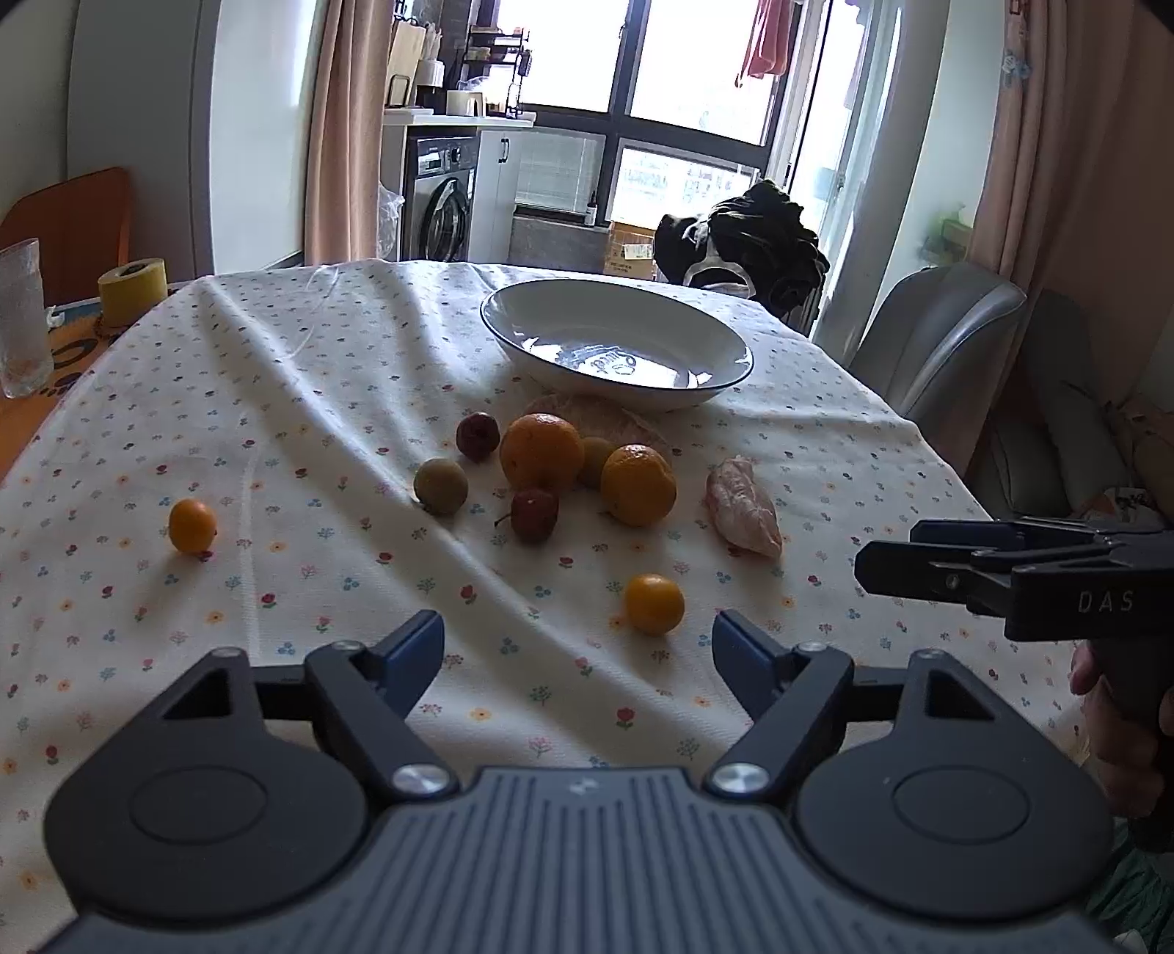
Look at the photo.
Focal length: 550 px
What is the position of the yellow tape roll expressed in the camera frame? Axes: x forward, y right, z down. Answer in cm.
(38.1, -45.2, -20.1)

